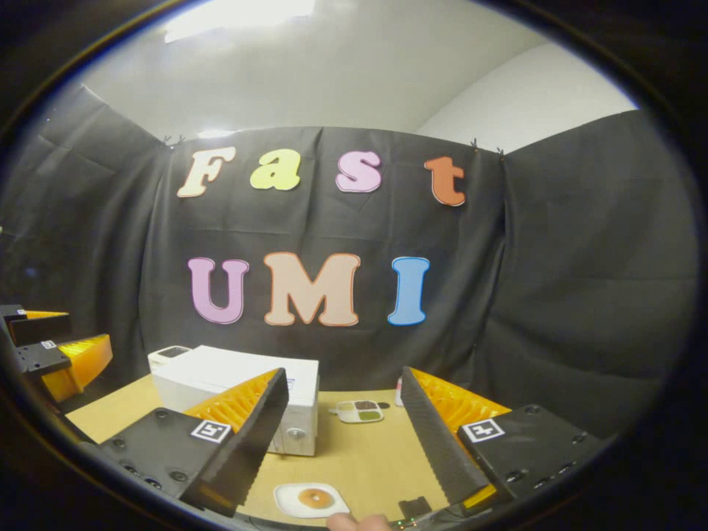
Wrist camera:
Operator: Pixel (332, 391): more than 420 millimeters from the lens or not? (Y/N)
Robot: Y
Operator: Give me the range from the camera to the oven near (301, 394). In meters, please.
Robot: around 0.470 meters
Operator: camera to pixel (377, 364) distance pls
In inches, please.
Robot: around 36.8 inches
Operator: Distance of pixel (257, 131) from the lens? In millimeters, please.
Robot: around 883 millimeters
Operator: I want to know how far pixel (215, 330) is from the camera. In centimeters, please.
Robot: around 80.3 centimeters
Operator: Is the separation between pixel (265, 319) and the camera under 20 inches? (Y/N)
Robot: N
